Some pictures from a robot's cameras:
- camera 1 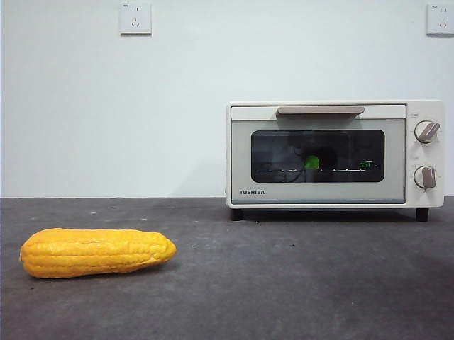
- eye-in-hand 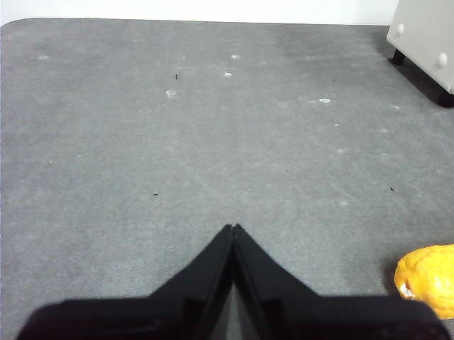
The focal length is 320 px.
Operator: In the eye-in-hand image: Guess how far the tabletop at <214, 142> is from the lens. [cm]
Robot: 35.2 centimeters
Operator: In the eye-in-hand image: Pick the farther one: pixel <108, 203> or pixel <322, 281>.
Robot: pixel <108, 203>
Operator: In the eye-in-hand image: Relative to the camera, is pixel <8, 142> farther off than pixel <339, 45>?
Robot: nope
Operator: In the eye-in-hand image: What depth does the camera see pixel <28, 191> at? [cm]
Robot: 28.4 centimeters
